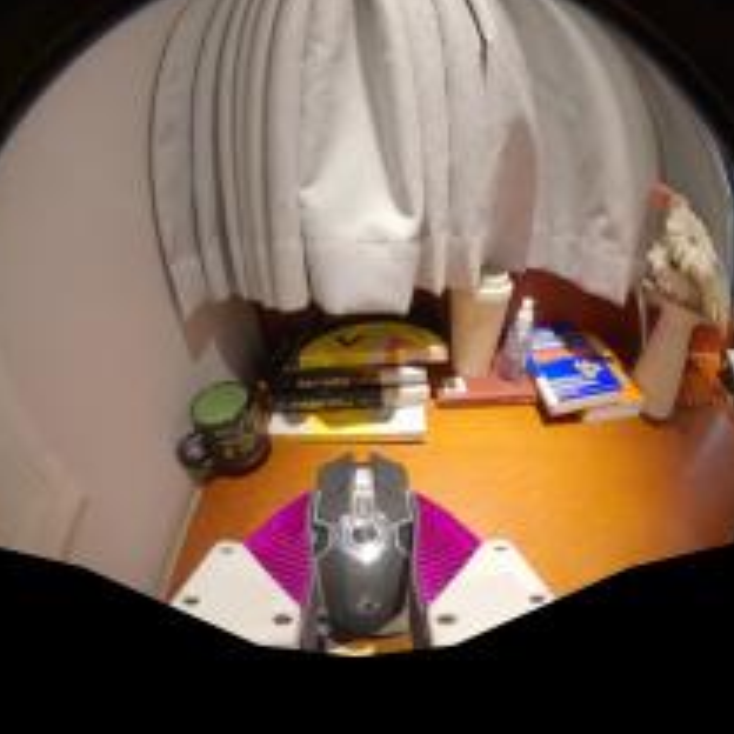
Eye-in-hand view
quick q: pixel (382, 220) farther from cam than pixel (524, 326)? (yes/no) No
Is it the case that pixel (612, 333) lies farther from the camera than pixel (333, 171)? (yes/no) Yes
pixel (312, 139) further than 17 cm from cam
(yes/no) Yes
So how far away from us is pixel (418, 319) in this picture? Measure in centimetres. Depth: 48.7 cm.
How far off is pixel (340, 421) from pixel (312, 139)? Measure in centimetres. roughly 34.3 cm
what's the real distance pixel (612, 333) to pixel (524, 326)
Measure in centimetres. That's roughly 35.9 cm.
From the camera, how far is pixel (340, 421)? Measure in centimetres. About 41.3 cm.
